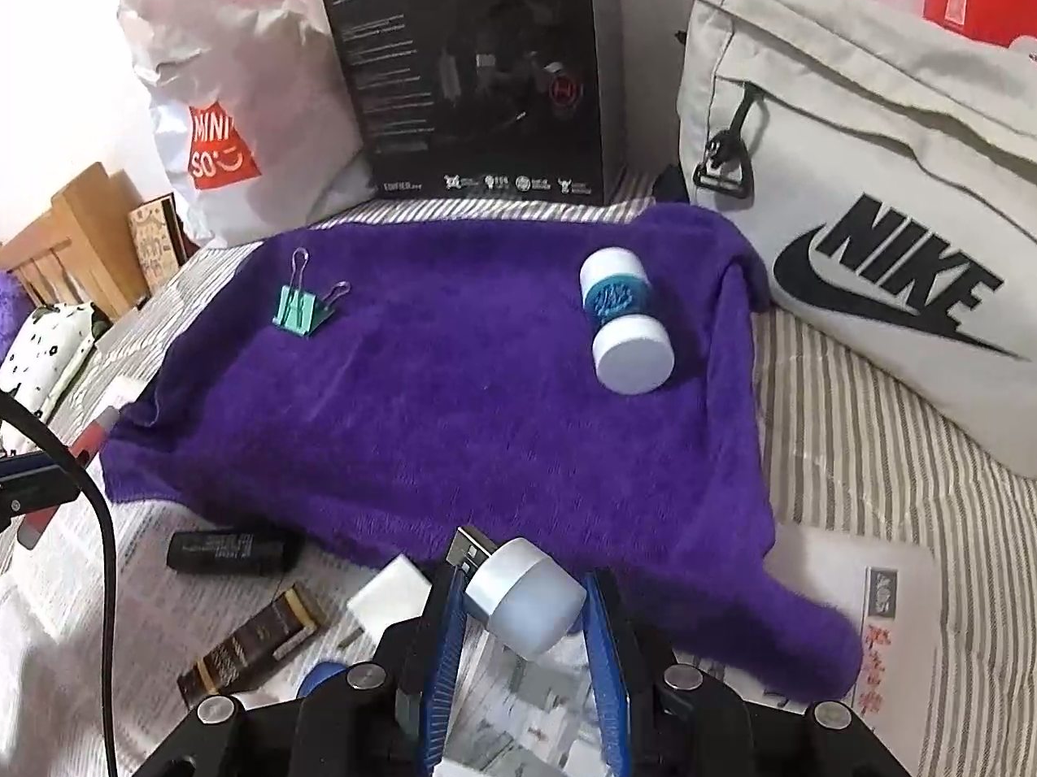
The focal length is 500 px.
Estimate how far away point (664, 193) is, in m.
0.348
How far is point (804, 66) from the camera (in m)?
0.166
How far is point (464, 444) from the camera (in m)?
0.226
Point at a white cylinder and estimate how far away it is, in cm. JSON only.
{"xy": [525, 600], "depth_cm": 10.7}
